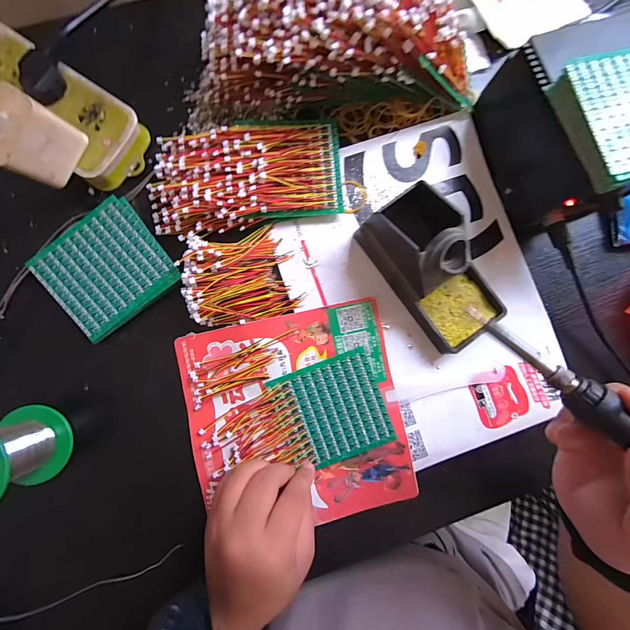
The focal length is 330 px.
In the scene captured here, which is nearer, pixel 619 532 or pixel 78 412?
pixel 619 532

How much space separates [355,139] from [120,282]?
0.27 meters

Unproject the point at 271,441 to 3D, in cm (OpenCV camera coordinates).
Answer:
(-4.1, 11.8, 30.8)

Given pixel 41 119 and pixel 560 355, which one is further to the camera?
pixel 560 355

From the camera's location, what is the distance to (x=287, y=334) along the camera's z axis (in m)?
0.32

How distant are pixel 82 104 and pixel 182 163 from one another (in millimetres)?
103

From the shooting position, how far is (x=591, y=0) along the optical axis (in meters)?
0.36

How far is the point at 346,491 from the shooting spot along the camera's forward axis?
12.31 inches

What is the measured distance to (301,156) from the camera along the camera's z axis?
1.046 feet

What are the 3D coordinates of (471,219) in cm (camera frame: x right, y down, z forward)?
(16.1, -9.8, 33.9)

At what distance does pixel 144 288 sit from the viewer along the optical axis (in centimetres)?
30.0

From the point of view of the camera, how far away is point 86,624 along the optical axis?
0.969 feet

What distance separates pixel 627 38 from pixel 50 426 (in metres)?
0.60

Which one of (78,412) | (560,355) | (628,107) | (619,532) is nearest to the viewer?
(619,532)

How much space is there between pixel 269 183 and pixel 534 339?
0.31 m

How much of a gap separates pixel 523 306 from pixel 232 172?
320 millimetres

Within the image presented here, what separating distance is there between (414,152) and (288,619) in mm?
447

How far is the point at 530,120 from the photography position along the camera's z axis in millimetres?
303

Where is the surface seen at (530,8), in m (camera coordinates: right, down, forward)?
(0.227, -0.322, 0.345)

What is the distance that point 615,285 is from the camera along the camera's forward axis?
13.70 inches

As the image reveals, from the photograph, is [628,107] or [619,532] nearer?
[619,532]

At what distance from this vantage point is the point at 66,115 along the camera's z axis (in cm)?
28.9

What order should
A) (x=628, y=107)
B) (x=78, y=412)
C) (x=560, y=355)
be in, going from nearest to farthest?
1. (x=628, y=107)
2. (x=560, y=355)
3. (x=78, y=412)
